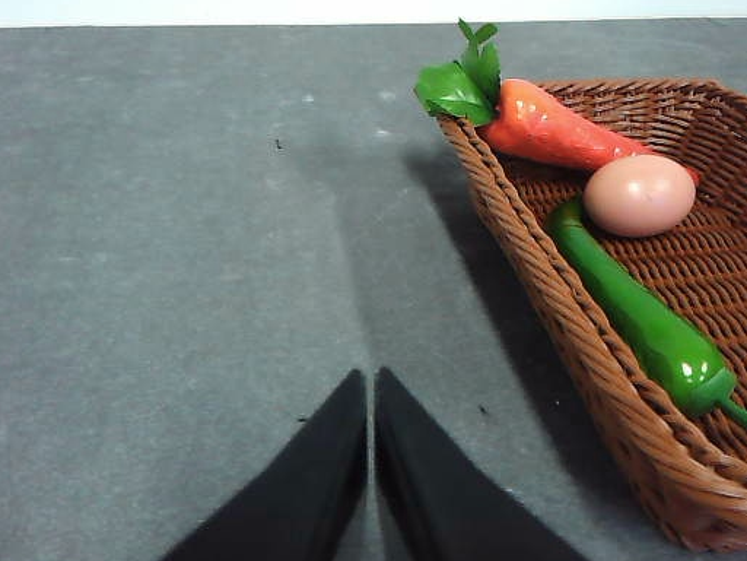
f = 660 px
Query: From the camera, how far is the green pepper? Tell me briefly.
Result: The camera is separated from the green pepper by 24.6 cm.
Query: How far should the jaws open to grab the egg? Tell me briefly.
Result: Side to side, the width of the egg is about 5.7 cm.
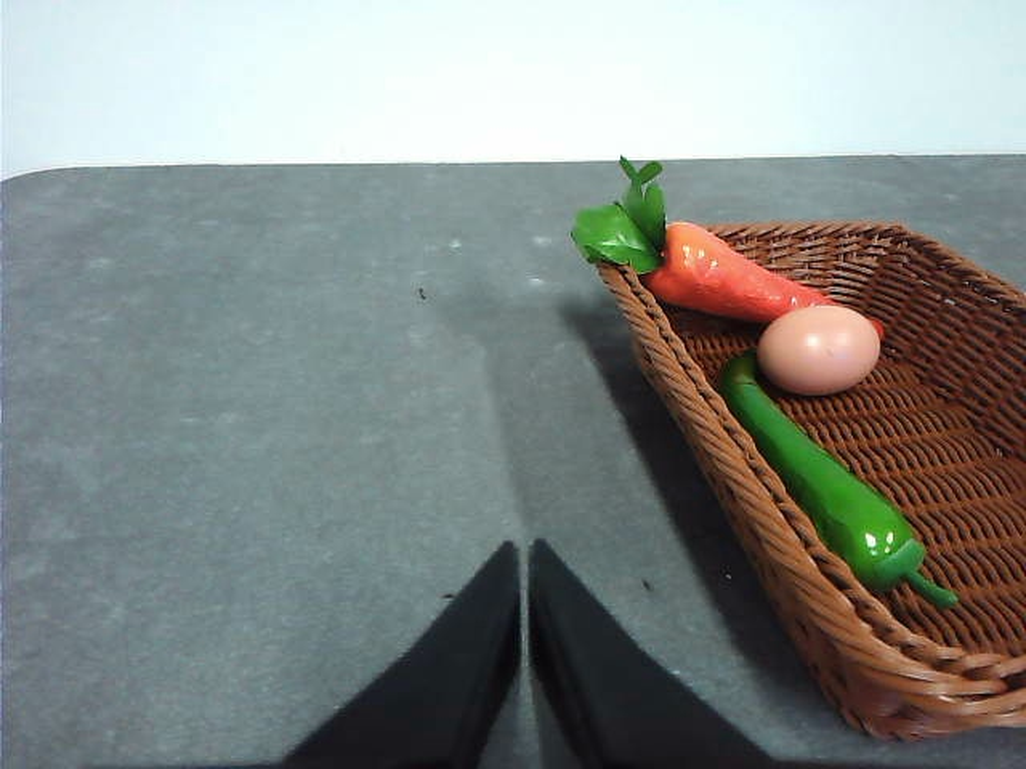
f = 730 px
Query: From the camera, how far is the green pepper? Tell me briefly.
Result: The camera is separated from the green pepper by 24.8 cm.
